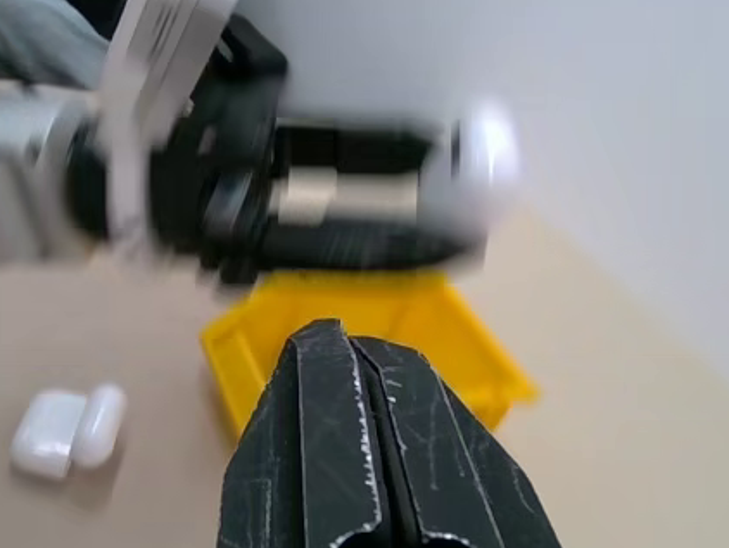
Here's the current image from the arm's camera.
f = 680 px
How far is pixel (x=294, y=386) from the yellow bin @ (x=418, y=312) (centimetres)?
approx 39.1 centimeters

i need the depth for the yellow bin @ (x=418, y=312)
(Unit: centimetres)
Close to 46.2 centimeters.

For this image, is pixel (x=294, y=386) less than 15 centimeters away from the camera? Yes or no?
yes

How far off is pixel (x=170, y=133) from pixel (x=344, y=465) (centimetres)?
My estimate is 18.4 centimeters.

